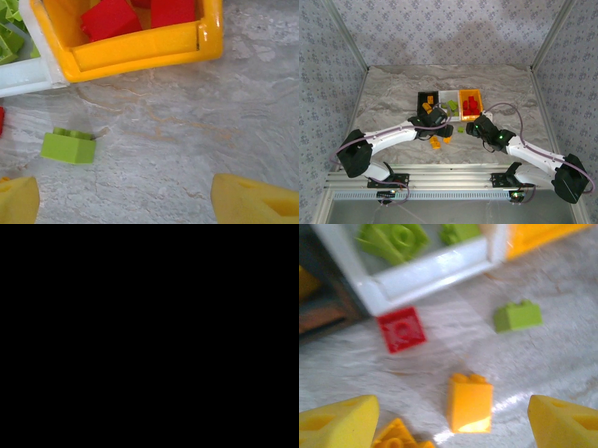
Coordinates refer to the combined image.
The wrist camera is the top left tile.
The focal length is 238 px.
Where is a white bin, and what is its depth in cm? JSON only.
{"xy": [0, 87], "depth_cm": 20.9}
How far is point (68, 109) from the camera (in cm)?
22.3
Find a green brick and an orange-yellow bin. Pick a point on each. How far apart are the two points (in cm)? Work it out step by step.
Green brick: pixel (68, 146), depth ≈ 17.8 cm
Orange-yellow bin: pixel (134, 51), depth ≈ 16.9 cm
Difference across the image ≈ 8.5 cm
Depth difference = 17.8 − 16.9 = 0.9 cm
Distance = √(difference across the image² + depth difference²) = √(8.5² + 0.9²) = 8.5 cm
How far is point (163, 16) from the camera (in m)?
0.175
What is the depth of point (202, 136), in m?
0.180
